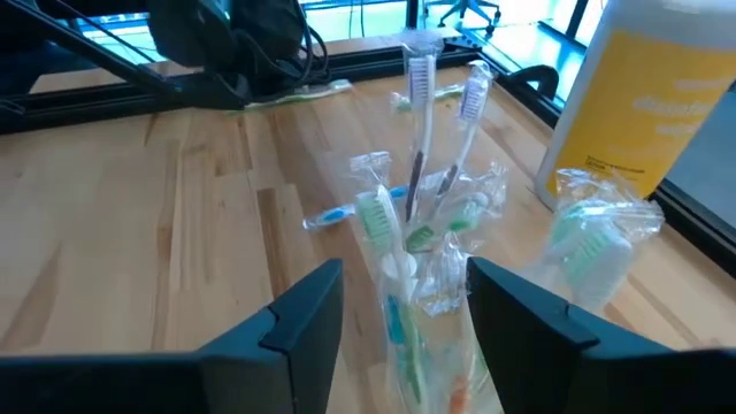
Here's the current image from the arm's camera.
- So how far away from us is point (x=400, y=135) in this picture?
A) 493.1 cm B) 106.5 cm C) 49.5 cm D) 229.1 cm
- C
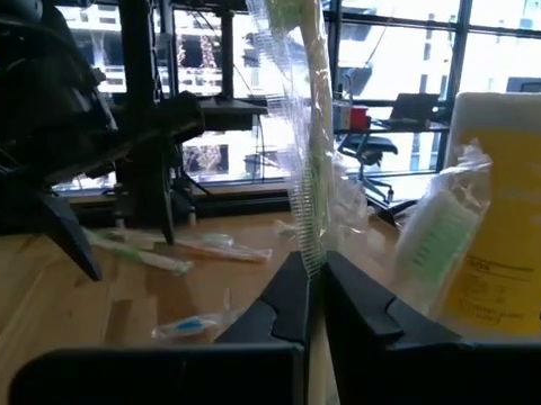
- So how far away from us is point (x=502, y=48) in this picture?
A) 386.3 cm B) 190.1 cm C) 785.0 cm D) 93.5 cm
- A
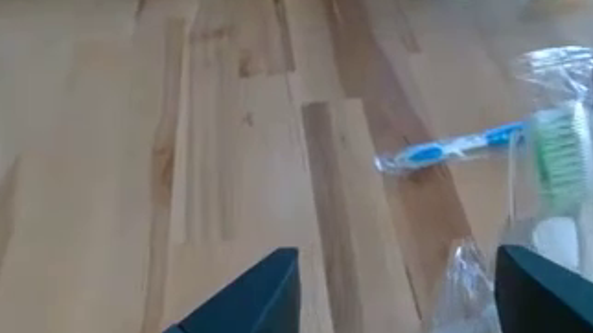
- So how far away from us is point (x=358, y=87) in this picture?
A) 43.2 cm B) 87.2 cm C) 10.6 cm D) 21.4 cm
- A
